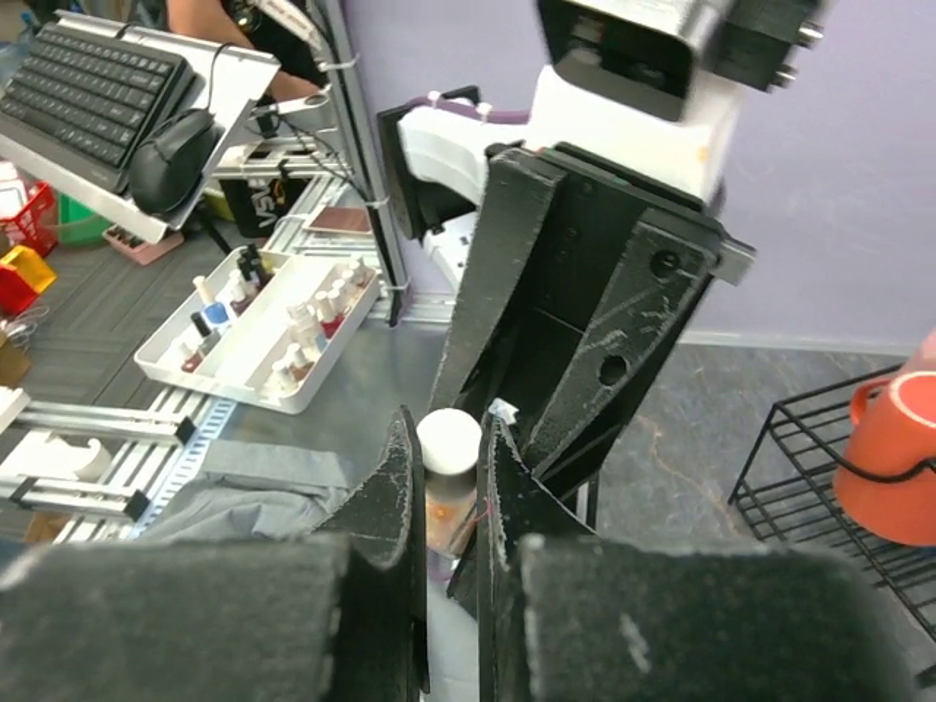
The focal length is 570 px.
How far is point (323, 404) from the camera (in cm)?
75.0
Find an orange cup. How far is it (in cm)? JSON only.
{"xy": [895, 423], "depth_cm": 36.7}
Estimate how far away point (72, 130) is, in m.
0.569
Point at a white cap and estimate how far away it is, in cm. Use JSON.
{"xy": [449, 432], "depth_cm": 13.5}
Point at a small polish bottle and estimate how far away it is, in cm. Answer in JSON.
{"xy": [329, 318], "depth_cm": 79.1}
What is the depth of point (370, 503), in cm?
9.1
